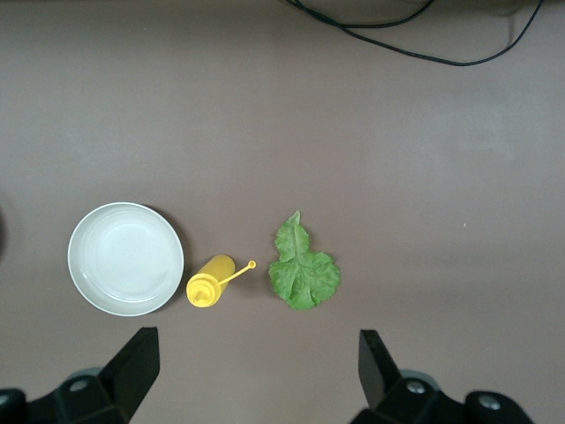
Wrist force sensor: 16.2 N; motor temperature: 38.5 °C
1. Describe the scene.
A round white plate, a yellow squeeze bottle and a green leaf lie in a row on a plain greyish surface. Black cables run across the top of the view, and two black gripper parts show at the bottom corners.
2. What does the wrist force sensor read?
The wrist force sensor reads 16.2 N.
3. Please tell me the depth of the lettuce @ x=305, y=269 as seen from the camera. A rough figure will do.
Estimated at 592 mm.
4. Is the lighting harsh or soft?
The lighting is soft and fairly dim, with gentle shadows beside the objects.
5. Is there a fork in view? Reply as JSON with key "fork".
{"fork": false}
6. Calculate the distance from point x=548, y=267 to the lettuce @ x=305, y=269. A rough figure will do.
Just about 438 mm.
